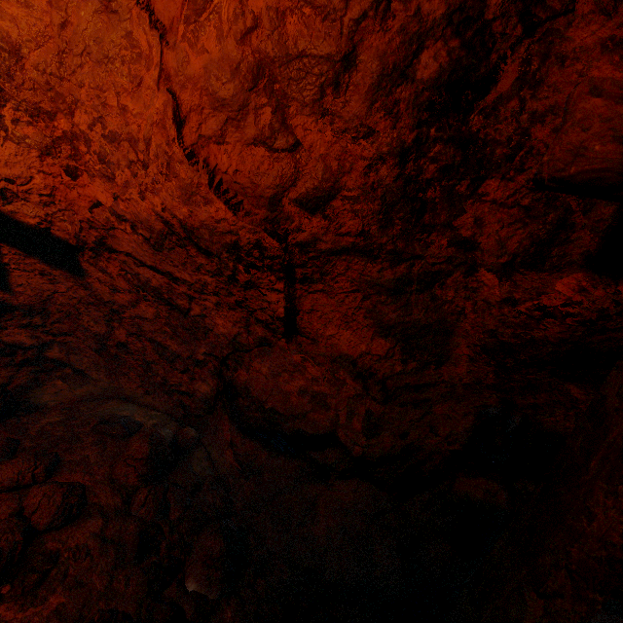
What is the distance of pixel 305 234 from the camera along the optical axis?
4.75 ft

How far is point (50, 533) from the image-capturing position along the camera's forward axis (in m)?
1.67

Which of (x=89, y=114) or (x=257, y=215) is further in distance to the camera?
(x=89, y=114)

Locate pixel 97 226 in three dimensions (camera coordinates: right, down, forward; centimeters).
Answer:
(-137, -55, 200)

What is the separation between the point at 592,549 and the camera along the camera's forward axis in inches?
37.2

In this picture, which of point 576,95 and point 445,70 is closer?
point 576,95

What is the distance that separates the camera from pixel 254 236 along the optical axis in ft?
4.93

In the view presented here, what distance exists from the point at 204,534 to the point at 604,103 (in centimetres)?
244

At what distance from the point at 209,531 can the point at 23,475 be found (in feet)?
3.74

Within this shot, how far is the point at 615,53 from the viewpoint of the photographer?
100 cm

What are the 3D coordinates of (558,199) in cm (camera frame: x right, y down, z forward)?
(91, -42, 115)

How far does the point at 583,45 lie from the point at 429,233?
0.74 metres

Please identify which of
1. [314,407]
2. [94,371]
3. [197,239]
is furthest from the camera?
[94,371]

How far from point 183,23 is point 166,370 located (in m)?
2.01

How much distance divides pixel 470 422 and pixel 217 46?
2.12 meters

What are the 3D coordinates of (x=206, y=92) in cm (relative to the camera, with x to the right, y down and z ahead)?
(-45, -94, 134)

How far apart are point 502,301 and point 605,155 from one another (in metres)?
0.65

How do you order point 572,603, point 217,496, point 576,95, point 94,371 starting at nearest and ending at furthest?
point 576,95, point 572,603, point 217,496, point 94,371

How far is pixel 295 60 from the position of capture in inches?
48.9

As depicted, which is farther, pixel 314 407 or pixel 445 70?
pixel 314 407

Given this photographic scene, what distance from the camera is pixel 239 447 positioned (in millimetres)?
1998

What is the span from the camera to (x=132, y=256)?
79.8 inches

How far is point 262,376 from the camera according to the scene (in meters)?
1.97
